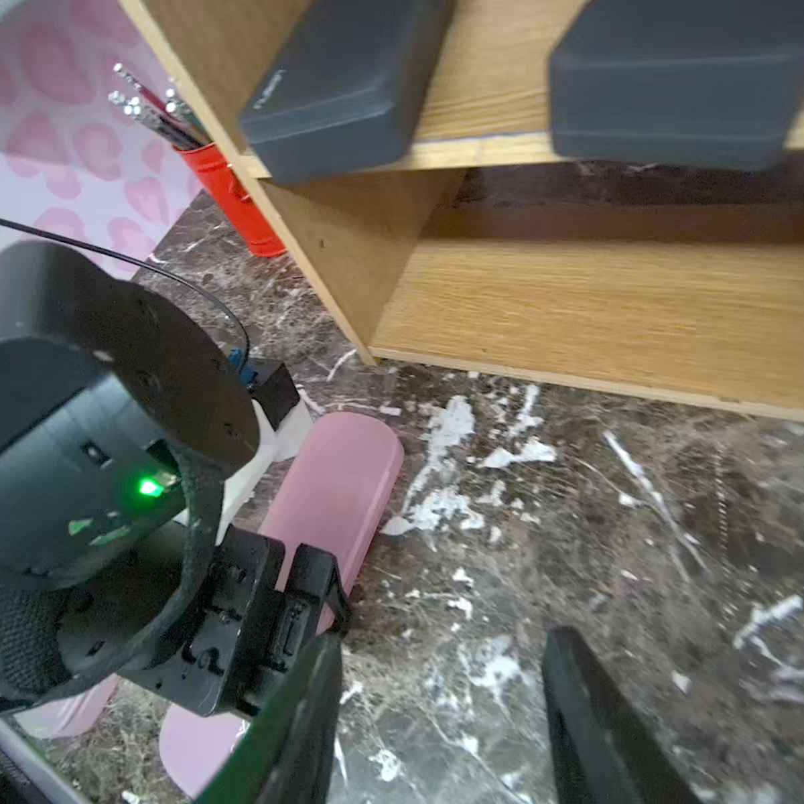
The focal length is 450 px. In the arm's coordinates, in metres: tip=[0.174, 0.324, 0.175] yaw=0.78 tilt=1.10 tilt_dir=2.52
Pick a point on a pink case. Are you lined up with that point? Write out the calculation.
Pink case: at (333, 495)
Where the gripper would land, going straight down: (542, 706)
Offset right in the image ≈ -0.122 m
Offset up in the image ≈ 0.113 m
Image right, in the arm's axes = (cos(yaw), sin(yaw)) = (cos(0.78), sin(0.78)) = (0.711, 0.703)
Image up, in the arm's axes = (-sin(yaw), cos(yaw)) = (-0.703, 0.711)
Move = offset right × image right + offset up × image up = -0.122 × (0.711, 0.703) + 0.113 × (-0.703, 0.711) = (-0.166, -0.005) m
Goal = tip + move = (0.174, 0.324) + (-0.166, -0.005) = (0.008, 0.319) m
Distance to move = √((-0.166)² + (-0.005)²) = 0.166 m
Lined up (within 0.02 m)? 0.166 ≥ 0.02, so no
